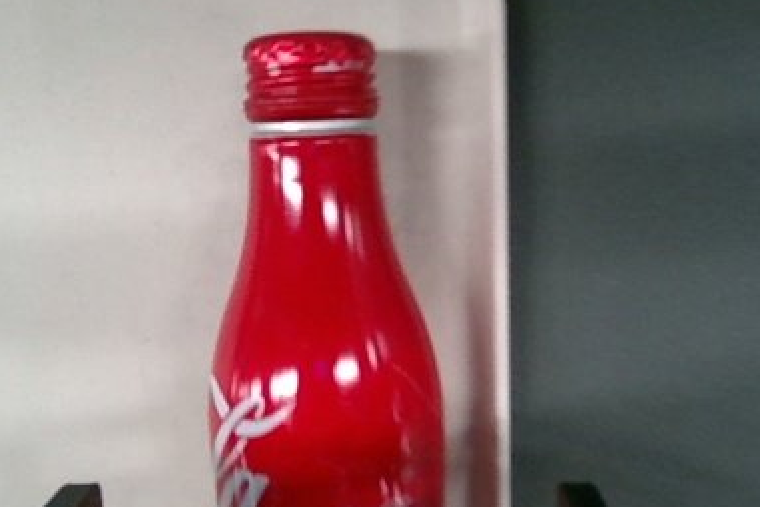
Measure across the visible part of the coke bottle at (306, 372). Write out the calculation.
Actual size: about 4.9 cm
Edge pixels: (214, 372), (435, 372)
Size in pixels = 435 - 214 = 221 px
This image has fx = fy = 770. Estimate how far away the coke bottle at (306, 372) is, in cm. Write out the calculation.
Distance = focal length * actual size / size in pixels = 770 * 4.9 / 221 = 17.1 cm
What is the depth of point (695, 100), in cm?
19.3
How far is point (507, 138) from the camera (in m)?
0.20
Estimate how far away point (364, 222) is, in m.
0.17
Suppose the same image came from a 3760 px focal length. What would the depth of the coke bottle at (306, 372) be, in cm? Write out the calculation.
Distance = focal length * actual size / size in pixels = 3760 * 4.9 / 221 = 83.4 cm
